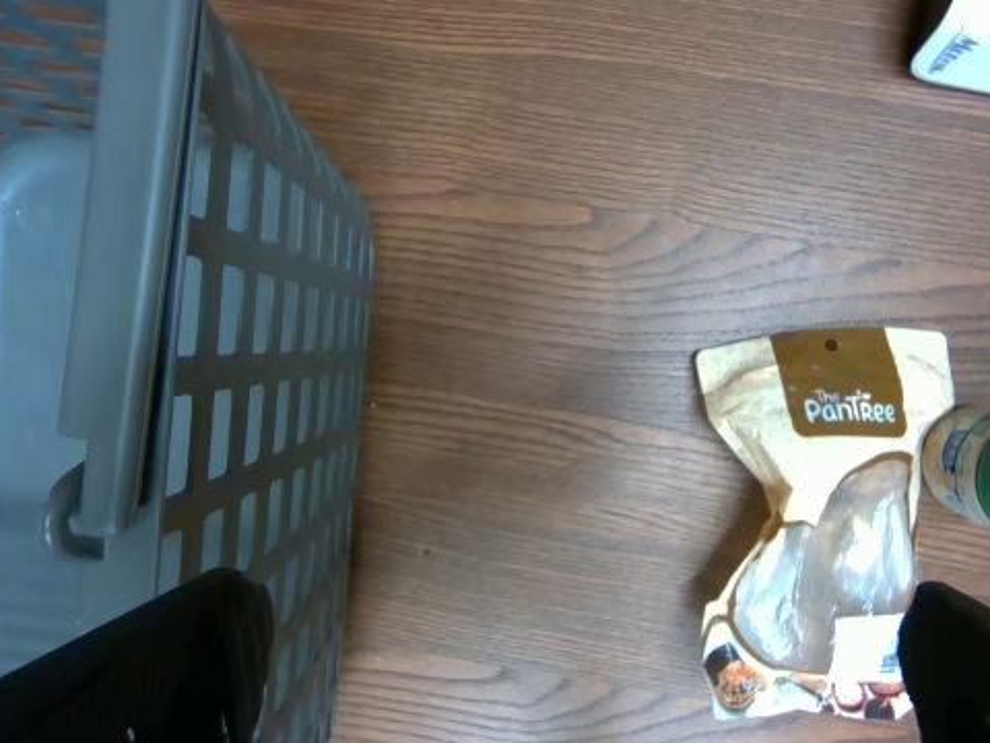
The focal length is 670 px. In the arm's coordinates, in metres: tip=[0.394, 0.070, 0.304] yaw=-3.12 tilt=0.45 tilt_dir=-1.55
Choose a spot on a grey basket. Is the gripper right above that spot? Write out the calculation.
Grey basket: pixel (145, 234)
Where the gripper would land: (578, 424)
Offset right in the image ≈ -0.083 m
Offset up in the image ≈ 0.059 m
Image right, in the arm's axes = (cos(yaw), sin(yaw)) = (cos(-3.12), sin(-3.12)) = (-1.000, -0.022)
Image up, in the arm's axes = (-sin(yaw), cos(yaw)) = (0.022, -1.000)
Move = offset right × image right + offset up × image up = -0.083 × (-1.000, -0.022) + 0.059 × (0.022, -1.000) = (0.084, -0.057) m
New position = tip + move = (0.394, 0.070) + (0.084, -0.057) = (0.478, 0.013) m
Distance to move = √(0.084² + (-0.057)²) = 0.102 m
Lined up (within 0.02 m)? 0.102 ≥ 0.02, so no
